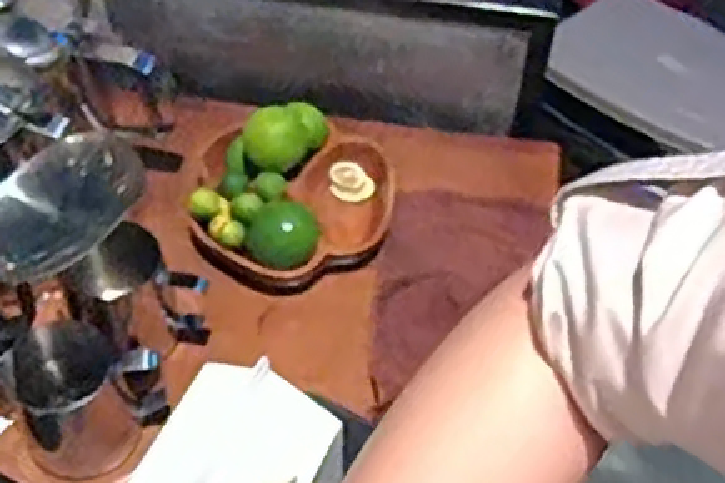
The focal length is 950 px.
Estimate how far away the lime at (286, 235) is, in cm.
85.2
